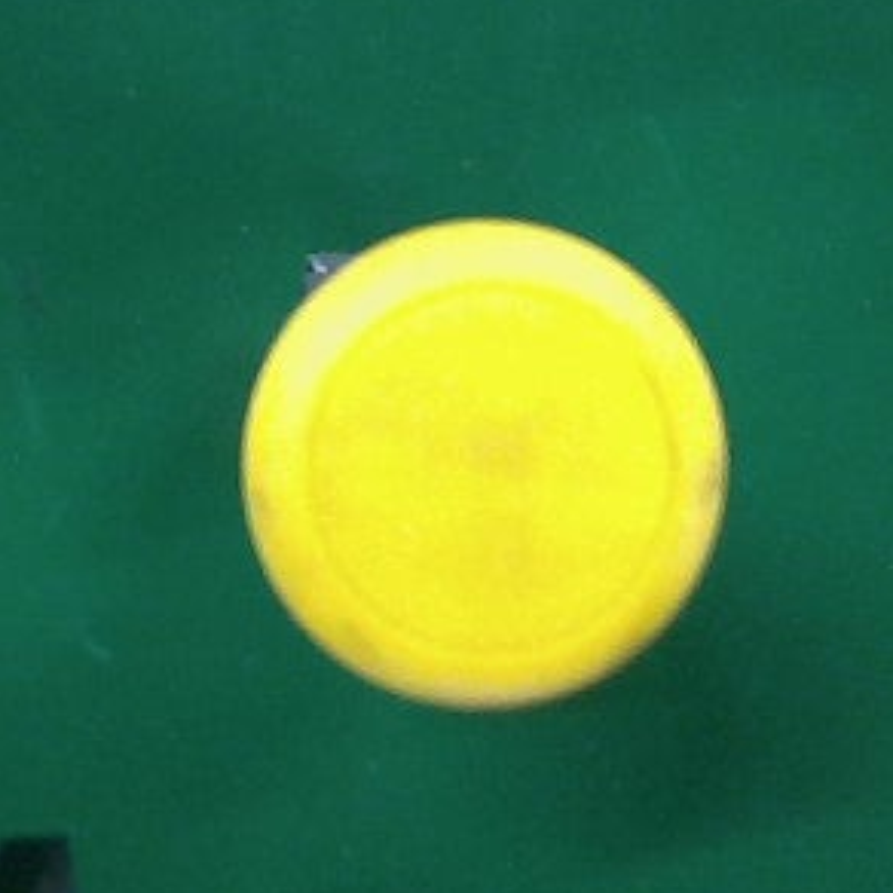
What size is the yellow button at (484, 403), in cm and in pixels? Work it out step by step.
Physical size ≈ 5.0 cm
Edges: (484, 221), (484, 704)
Apparent size = 704 - 221 = 483 px
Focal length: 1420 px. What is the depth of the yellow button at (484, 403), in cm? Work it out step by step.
Distance = focal length × physical size / apparent size = 1420 × 5.0 / 483 = 14.7 cm
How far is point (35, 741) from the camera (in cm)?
17.9
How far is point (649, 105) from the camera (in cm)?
18.1
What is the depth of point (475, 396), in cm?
14.5
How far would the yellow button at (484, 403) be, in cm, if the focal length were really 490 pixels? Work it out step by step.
Distance = focal length × physical size / apparent size = 490 × 5.0 / 483 = 5.1 cm
